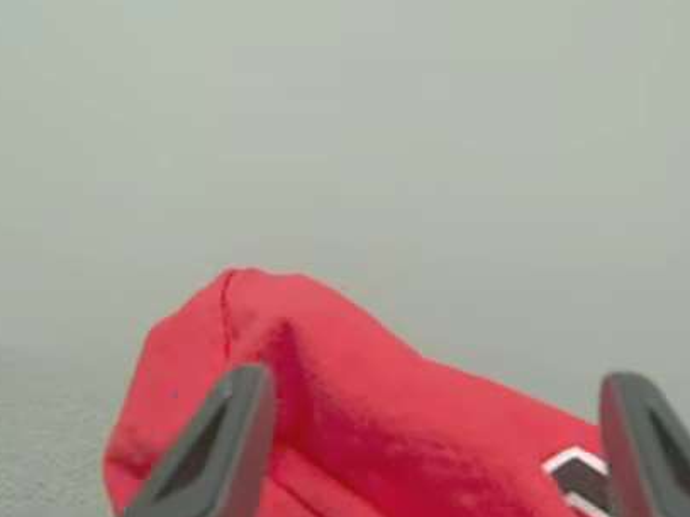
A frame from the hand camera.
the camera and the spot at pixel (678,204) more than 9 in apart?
Yes
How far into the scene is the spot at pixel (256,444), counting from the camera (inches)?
Close to 4 in.
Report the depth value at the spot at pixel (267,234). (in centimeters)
That's 73 cm.
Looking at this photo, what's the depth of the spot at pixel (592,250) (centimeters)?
58 cm, roughly.
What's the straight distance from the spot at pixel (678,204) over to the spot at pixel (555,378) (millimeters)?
About 163 mm, straight-line.
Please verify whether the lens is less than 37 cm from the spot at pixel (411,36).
No
